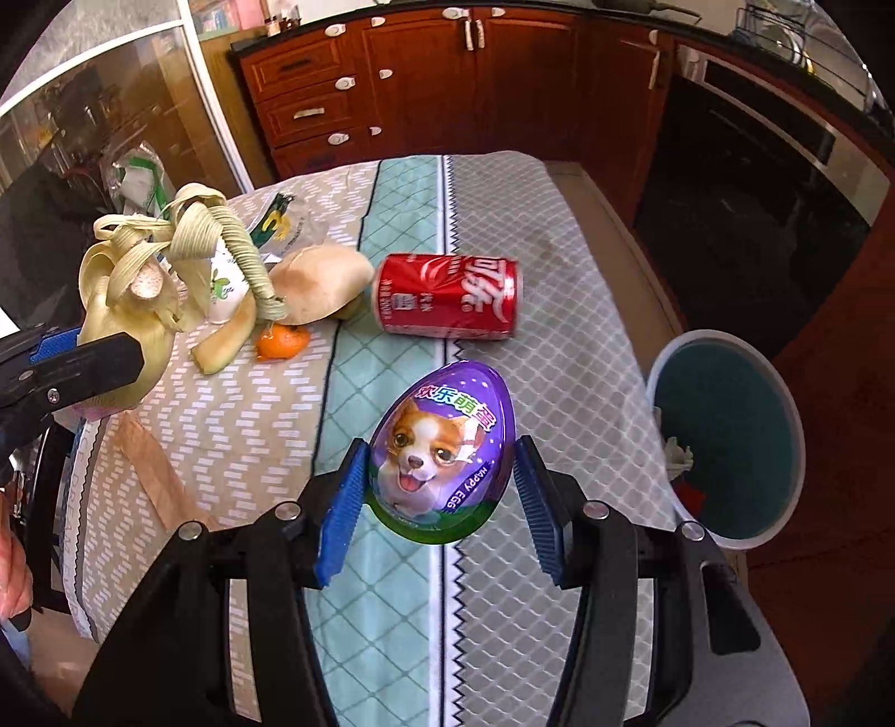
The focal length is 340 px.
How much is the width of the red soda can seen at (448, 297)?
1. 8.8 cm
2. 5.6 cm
2
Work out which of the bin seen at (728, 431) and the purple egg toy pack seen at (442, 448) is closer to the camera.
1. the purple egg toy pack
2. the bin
1
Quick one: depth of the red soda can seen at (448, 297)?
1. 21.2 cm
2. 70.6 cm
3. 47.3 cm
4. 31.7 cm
1
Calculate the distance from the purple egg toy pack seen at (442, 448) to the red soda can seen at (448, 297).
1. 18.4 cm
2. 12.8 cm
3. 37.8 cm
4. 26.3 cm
2
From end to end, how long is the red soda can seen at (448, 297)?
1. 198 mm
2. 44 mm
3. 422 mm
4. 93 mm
4
